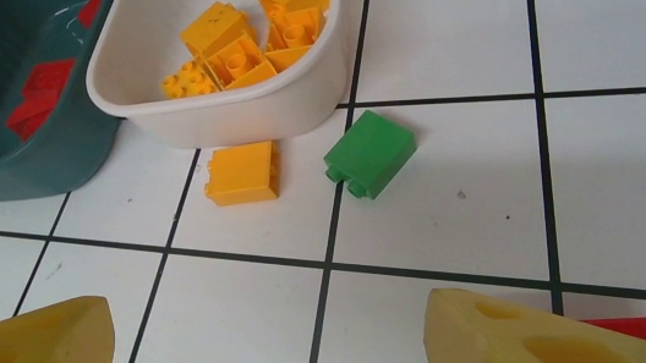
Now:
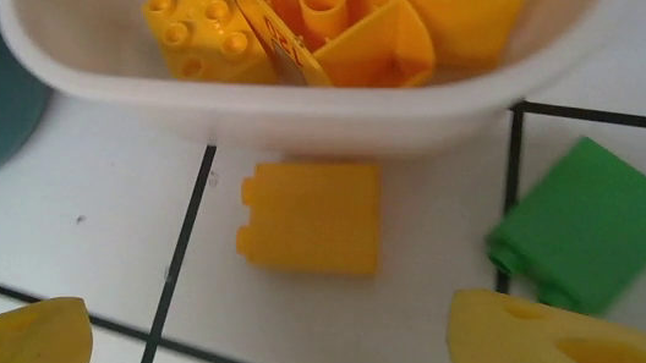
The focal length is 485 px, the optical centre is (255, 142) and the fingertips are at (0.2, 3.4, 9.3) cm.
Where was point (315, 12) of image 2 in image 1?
[231, 70]
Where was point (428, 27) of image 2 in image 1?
[275, 66]
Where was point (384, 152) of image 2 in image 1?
[275, 133]
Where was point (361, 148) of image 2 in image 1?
[260, 130]
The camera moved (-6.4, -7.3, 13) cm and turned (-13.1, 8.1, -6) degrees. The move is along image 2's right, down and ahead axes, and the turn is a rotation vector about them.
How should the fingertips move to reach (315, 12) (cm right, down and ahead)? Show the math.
Match in image 1: (231, 70)
Lens distortion: small
Corrected for the turn = (231, 70) rotated by (13.1, -8.1, 6) degrees = (172, -58)
Parallax in x = 172 − 315 = -143 px
Pixels from centre = 172 − 255 = -83 px
Depth = (focal length × move right − pixels from centre × move ahead) ÷ parallax = (485 × (-6.4) − (-83) × 13) ÷ (-143) = (-3104 − (-1079)) ÷ (-143) = -2025 ÷ (-143) = 14.2 cm
Right of the camera = (x − centre x) × depth ÷ focal length = (315 − 255) × 14.2 ÷ 485 = 1.8 cm
Down from the camera = (y − centre y) × depth ÷ focal length = (12 − 142) × 14.2 ÷ 485 = -3.8 cm
From the fingertips = (right, down, depth) − fingertips = (1.8, -3.8, 14.2) − (0.2, 3.4, 9.3) = (1.6, -7.2, 4.9) cm
Between the fingers? no
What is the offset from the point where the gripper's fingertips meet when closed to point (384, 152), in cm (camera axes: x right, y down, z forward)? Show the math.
Match in image 1: (275, 133)
Lens distortion: small
Corrected for the turn = (275, 133) rotated by (13.1, -8.1, 6) degrees = (212, 18)
Parallax in x = 212 − 384 = -172 px
Pixels from centre = 212 − 255 = -43 px
Depth = (focal length × move right − pixels from centre × move ahead) ÷ parallax = (485 × (-6.4) − (-43) × 13) ÷ (-172) = (-3104 − (-559)) ÷ (-172) = -2545 ÷ (-172) = 14.8 cm
Right of the camera = (x − centre x) × depth ÷ focal length = (384 − 255) × 14.8 ÷ 485 = 3.9 cm
Down from the camera = (y − centre y) × depth ÷ focal length = (152 − 142) × 14.8 ÷ 485 = 0.3 cm
From the fingertips = (right, down, depth) − fingertips = (3.9, 0.3, 14.8) − (0.2, 3.4, 9.3) = (3.7, -3.1, 5.5) cm
Between the fingers? no
